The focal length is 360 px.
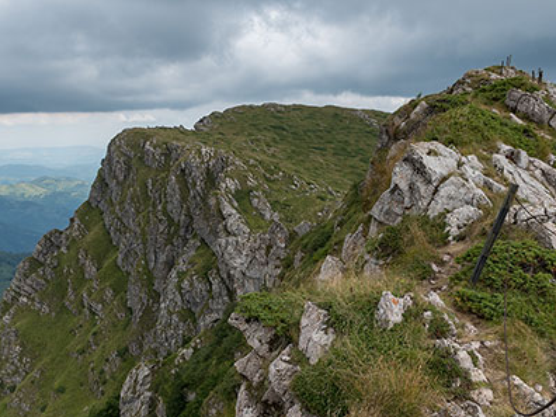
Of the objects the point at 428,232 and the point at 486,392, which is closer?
the point at 486,392

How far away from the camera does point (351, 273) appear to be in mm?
11300

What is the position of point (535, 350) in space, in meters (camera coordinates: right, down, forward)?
(5.47, 3.03, 7.39)

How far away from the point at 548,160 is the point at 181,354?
40.4 m

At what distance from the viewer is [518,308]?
8561 mm

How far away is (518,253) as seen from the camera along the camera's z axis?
32.9 ft

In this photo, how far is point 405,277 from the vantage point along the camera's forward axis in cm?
1065

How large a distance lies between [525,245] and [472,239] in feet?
5.32

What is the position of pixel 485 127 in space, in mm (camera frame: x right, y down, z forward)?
(9948, -3831, 17553)

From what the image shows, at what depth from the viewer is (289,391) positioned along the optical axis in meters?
7.75

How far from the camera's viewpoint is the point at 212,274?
7320 cm

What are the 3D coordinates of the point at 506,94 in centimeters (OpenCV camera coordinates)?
(1365, -670, 2198)

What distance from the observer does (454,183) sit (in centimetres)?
1377

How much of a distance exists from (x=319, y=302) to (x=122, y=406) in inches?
1799

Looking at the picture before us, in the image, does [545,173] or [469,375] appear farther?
[545,173]

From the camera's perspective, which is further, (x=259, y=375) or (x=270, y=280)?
(x=270, y=280)

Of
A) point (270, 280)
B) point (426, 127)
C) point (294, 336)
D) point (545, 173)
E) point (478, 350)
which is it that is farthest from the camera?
point (270, 280)

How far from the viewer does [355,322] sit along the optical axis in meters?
8.00

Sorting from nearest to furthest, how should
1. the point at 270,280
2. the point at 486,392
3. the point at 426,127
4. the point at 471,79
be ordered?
the point at 486,392
the point at 426,127
the point at 471,79
the point at 270,280

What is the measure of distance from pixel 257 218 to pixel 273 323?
6946cm

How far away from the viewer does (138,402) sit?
3828cm

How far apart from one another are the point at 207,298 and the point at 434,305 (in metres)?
68.4

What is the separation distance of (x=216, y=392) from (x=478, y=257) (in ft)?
42.5
